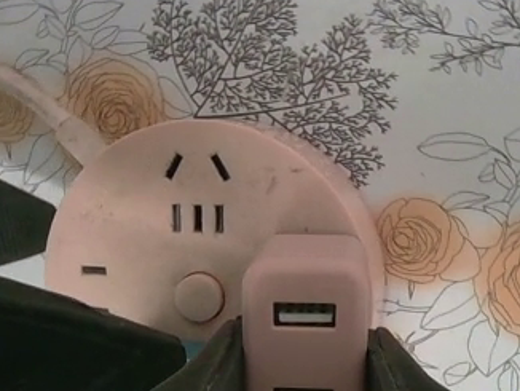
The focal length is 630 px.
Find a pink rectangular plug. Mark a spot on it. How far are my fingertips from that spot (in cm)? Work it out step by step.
Where the fingertips would meet: at (308, 338), depth ≈ 14.9 cm
Pink rectangular plug: at (307, 300), depth ≈ 12.5 cm
Ahead = object depth - fingertip depth = 12.5 - 14.9 = -2.4 cm
Right of the fingertips ≈ 0.0 cm
Down from the fingertips ≈ -1.1 cm
Straight-line distance = sqrt(ahead^2 + right^2 + down^2) = sqrt((-2.4)^2 + 0.0^2 + (-1.1)^2) = 2.6 cm
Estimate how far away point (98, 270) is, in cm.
18.3
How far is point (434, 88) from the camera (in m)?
0.185
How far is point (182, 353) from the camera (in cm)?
14.5
